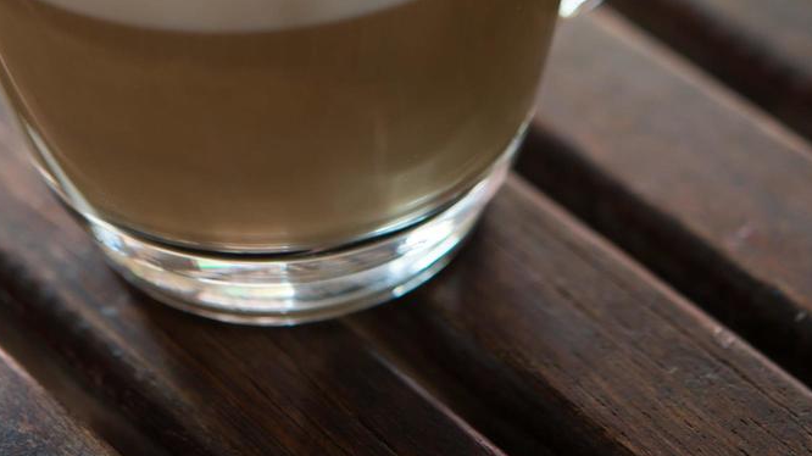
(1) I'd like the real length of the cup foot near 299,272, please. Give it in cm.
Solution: 5 cm
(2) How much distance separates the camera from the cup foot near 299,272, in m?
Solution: 0.35 m
